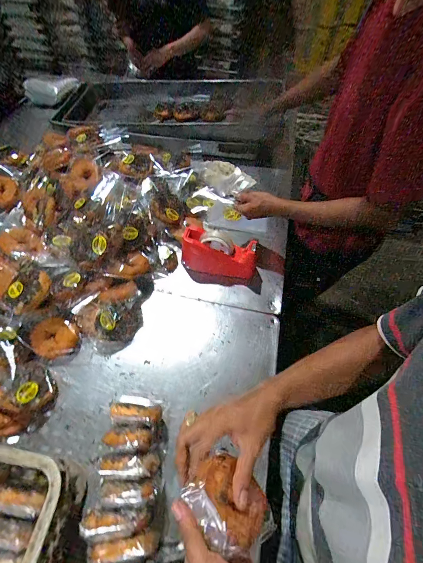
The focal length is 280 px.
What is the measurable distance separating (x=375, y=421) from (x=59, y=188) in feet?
2.878

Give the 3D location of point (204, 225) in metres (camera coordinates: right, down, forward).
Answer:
(-0.021, -0.173, 0.873)

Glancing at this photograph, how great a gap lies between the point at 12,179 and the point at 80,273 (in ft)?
1.662

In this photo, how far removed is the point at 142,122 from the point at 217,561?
1204 millimetres

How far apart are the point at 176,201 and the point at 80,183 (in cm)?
26.5

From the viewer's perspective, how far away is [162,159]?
1.025 metres

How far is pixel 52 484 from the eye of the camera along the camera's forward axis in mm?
412

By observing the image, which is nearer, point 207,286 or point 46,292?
point 46,292

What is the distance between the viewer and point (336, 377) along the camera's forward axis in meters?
0.420

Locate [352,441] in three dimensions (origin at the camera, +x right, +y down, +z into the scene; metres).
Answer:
(0.151, 0.173, 0.306)

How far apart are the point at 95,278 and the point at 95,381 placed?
23.2cm

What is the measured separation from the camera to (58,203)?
2.575ft

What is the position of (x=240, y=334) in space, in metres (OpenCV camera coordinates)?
(0.071, 0.131, 0.702)

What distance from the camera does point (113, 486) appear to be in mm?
456

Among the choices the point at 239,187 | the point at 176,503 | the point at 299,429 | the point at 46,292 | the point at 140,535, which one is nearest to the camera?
the point at 176,503

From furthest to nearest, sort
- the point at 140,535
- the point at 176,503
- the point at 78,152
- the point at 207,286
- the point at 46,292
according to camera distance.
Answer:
the point at 78,152, the point at 207,286, the point at 46,292, the point at 140,535, the point at 176,503

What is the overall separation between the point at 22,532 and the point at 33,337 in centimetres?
34.0

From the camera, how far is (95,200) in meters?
0.758

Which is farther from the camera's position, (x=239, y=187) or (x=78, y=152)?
(x=239, y=187)

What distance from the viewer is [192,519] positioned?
30.3 cm

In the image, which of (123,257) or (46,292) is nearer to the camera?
(46,292)

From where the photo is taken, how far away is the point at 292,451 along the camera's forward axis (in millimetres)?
634

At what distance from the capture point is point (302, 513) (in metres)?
0.442
